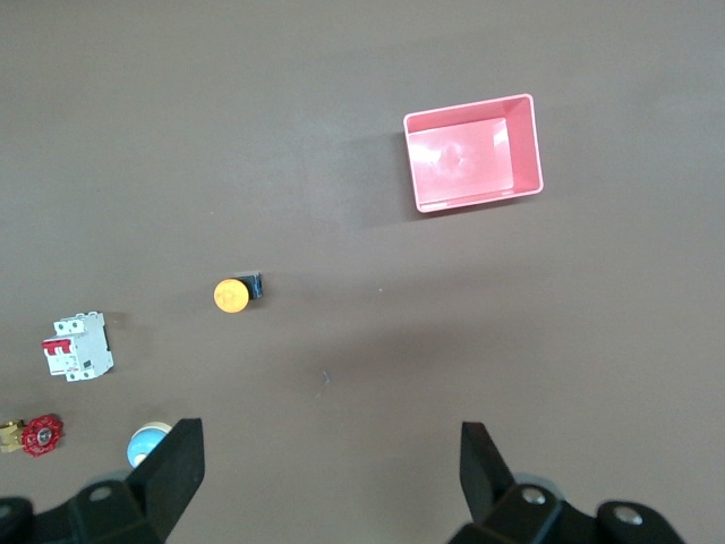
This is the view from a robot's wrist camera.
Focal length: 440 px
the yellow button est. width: 3.8cm
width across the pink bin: 14.9cm
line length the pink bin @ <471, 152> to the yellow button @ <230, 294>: 34.0cm
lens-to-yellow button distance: 49.0cm
